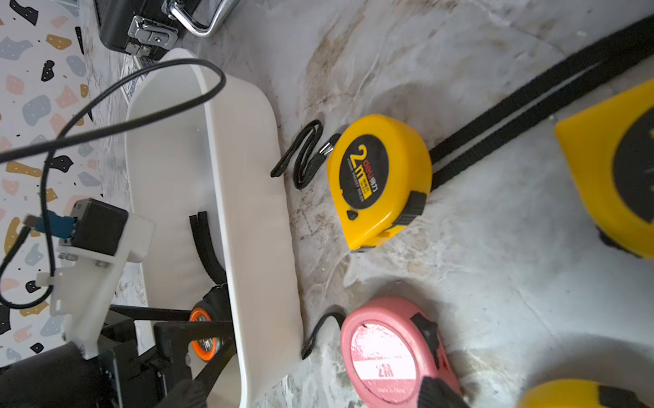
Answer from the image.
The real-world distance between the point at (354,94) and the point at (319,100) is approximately 2.9 cm.
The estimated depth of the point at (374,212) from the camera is 15.0 cm.
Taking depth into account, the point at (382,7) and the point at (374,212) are 10.7 cm apart.
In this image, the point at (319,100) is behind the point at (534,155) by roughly 7.5 cm.
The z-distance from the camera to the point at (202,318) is 26.7 cm.
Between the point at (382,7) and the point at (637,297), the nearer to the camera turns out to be the point at (637,297).
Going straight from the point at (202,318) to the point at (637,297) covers 27.9 cm.
